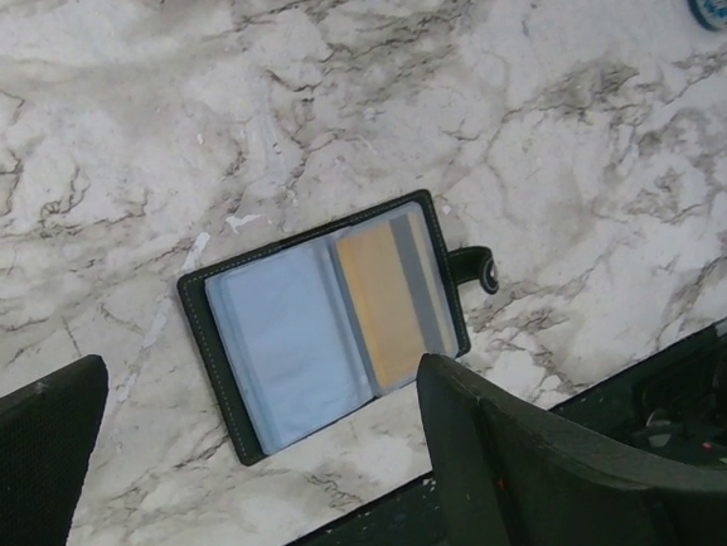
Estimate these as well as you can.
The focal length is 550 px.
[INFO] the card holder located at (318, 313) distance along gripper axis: 9.5 cm
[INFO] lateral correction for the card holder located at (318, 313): right
